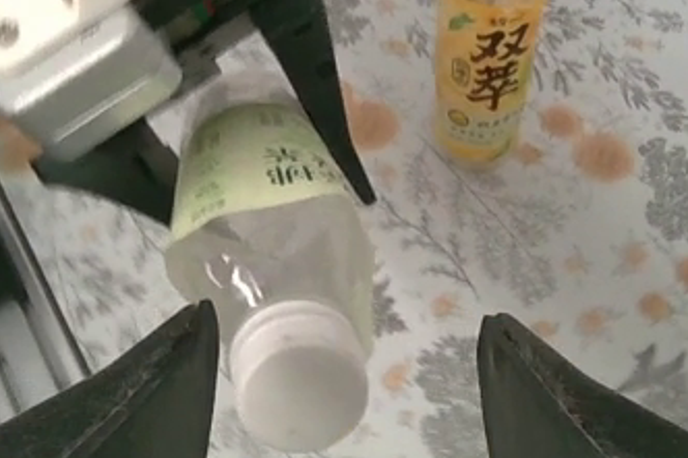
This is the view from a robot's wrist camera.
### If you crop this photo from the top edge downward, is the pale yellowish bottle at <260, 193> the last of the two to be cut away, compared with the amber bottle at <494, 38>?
yes

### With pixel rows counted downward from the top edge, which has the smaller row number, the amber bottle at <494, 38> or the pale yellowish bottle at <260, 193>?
the amber bottle

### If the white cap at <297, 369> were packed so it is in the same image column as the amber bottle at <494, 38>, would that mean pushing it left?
no

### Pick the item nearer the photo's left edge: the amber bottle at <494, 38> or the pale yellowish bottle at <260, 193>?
the pale yellowish bottle

